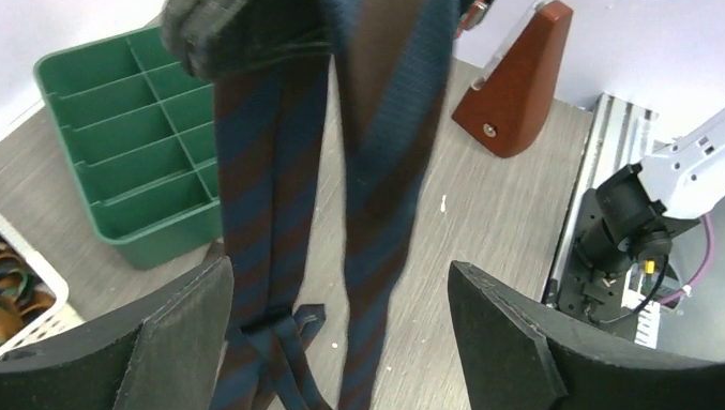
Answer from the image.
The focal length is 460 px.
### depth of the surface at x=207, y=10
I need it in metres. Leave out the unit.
0.092

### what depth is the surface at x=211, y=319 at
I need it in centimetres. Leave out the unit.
12.5

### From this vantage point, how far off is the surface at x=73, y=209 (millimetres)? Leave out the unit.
546

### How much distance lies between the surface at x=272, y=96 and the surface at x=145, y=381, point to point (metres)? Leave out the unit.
0.086

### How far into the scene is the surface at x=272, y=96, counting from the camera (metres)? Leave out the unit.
0.138

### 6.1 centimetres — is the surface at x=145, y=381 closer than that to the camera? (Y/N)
N.

